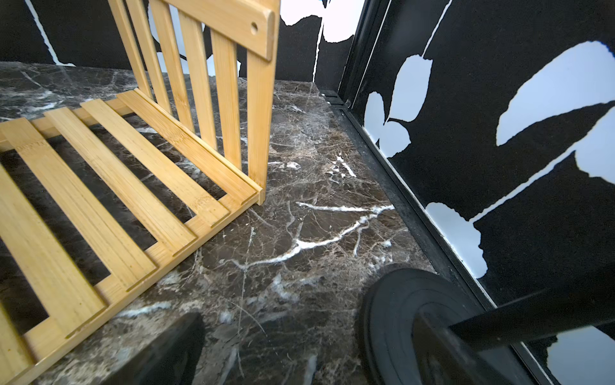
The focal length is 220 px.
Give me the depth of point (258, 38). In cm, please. approximately 11.8 centimetres
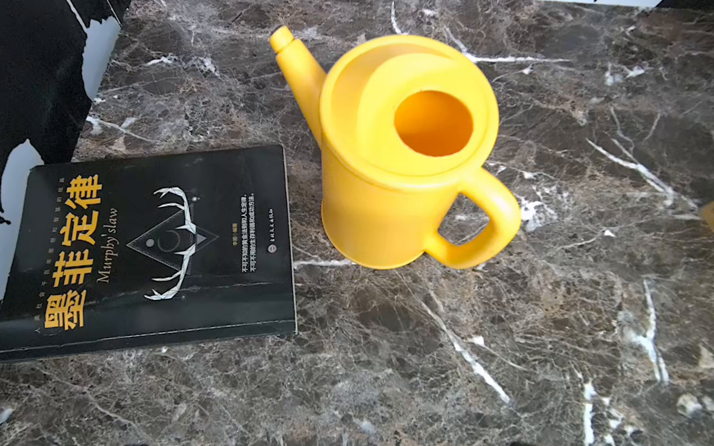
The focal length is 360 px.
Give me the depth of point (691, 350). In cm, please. approximately 27.6 centimetres
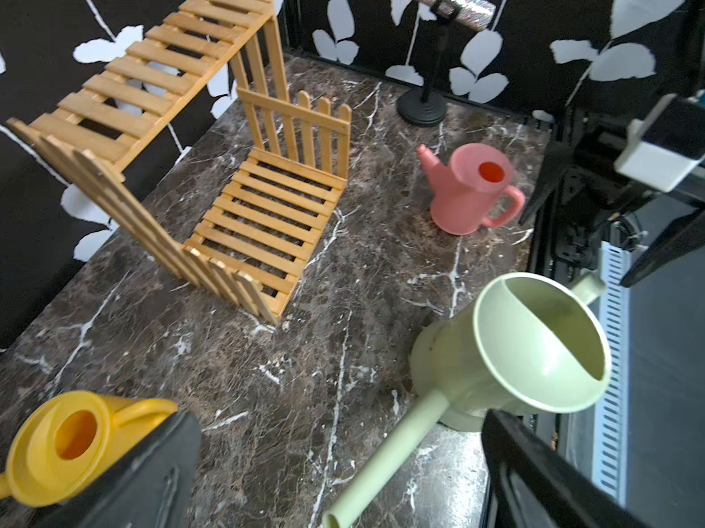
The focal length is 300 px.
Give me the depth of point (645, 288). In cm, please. approximately 51.7 centimetres
